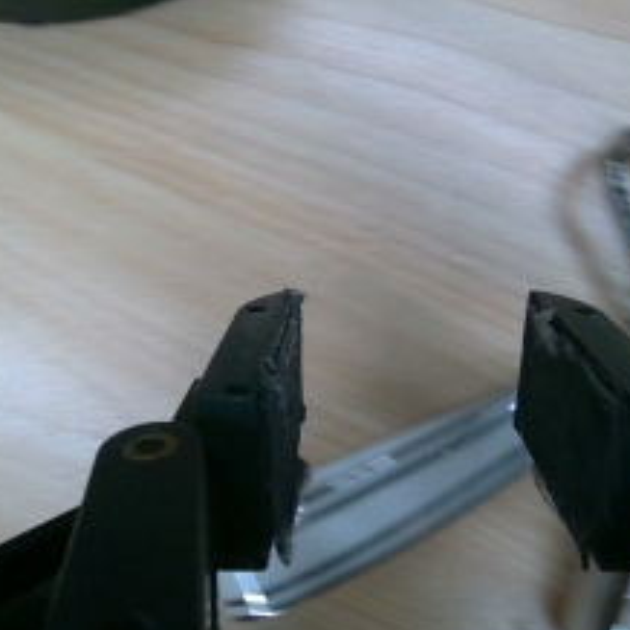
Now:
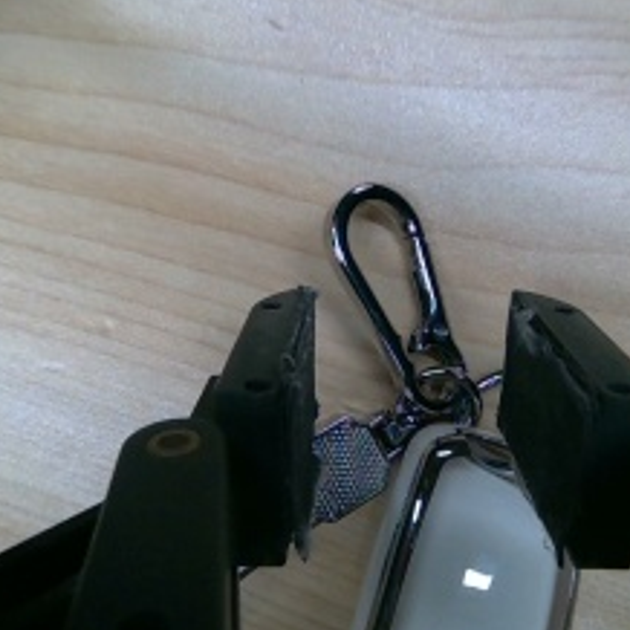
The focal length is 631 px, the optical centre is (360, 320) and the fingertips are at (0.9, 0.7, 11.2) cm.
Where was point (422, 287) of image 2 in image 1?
out of view
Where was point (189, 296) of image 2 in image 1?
[447, 221]
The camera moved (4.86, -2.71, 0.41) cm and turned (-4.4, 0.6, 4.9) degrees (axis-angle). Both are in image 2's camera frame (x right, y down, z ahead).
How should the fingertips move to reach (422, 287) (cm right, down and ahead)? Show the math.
Match in image 1: out of view, so can't triangulate
Estimated depth ≈ 12.4 cm
Right of the camera = (x - centre x) * depth / focal length = (422 - 360) * 12.4 / 631 = 1.2 cm
Down from the camera = (y - centre y) * depth / focal length = (287 - 320) * 12.4 / 631 = -0.6 cm
From the fingertips = (right, down, depth) - fingertips = (1.2, -0.6, 12.4) - (0.9, 0.7, 11.2) = (0.3, -1.3, 1.2) cm
Would closing now pinch that exact spot? no
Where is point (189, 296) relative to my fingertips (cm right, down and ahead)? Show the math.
Match in image 1: (447, 221)
Lens distortion: small
With the camera's turn undone = (447, 221) rotated by (4.4, -0.6, -4.9) degrees = (431, 164)
Parallax in x = 431 - 189 = 242 px
Pixels from centre = 431 - 360 = 71 px
Depth = (focal length * move right - pixels from centre * move ahead) / parallax = (631 * 4.86 - 71 * 0.41) / 242 = (3066.66 - 29.11) / 242 = 3037.55 / 242 = 12.6 cm
Right of the camera = (x - centre x) * depth / focal length = (189 - 360) * 12.6 / 631 = -3.4 cm
Down from the camera = (y - centre y) * depth / focal length = (296 - 320) * 12.6 / 631 = -0.5 cm
From the fingertips = (right, down, depth) - fingertips = (-3.4, -0.5, 12.6) - (0.9, 0.7, 11.2) = (-4.3, -1.2, 1.4) cm
Would closing now pinch that exact spot? no
